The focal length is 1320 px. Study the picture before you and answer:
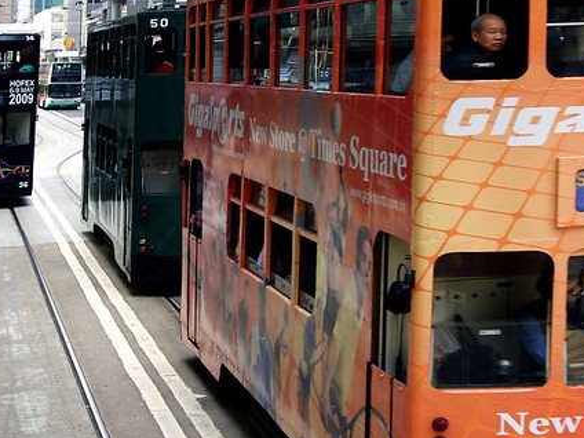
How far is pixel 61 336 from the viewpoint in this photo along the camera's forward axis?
15.5m

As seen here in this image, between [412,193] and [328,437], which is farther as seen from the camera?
[328,437]

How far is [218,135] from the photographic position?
11.4m

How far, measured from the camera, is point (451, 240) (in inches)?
250

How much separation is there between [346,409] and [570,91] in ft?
8.23

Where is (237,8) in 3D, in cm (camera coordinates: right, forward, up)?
(-44, 1081, 172)

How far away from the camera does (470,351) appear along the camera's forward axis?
6502 mm

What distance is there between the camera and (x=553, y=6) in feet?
20.7

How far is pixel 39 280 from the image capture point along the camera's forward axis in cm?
1968

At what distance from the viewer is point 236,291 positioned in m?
10.8

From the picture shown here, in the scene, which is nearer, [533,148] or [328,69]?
[533,148]

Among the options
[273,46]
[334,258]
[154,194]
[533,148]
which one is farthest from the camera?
[154,194]

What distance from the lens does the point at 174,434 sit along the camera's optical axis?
11.3 m

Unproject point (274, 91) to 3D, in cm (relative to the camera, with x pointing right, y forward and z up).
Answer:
(-12, 939, 91)

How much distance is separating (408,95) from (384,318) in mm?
1294

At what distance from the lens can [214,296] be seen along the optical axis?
11879 mm

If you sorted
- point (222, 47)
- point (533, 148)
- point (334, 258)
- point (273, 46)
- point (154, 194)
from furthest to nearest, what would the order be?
1. point (154, 194)
2. point (222, 47)
3. point (273, 46)
4. point (334, 258)
5. point (533, 148)

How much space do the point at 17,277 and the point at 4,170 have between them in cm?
952

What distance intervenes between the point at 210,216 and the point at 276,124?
8.64 ft

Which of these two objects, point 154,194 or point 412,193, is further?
point 154,194

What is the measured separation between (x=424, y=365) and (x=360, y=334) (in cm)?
102

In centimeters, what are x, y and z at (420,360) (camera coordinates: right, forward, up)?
(63, 646, -69)

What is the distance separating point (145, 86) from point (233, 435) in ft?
26.3
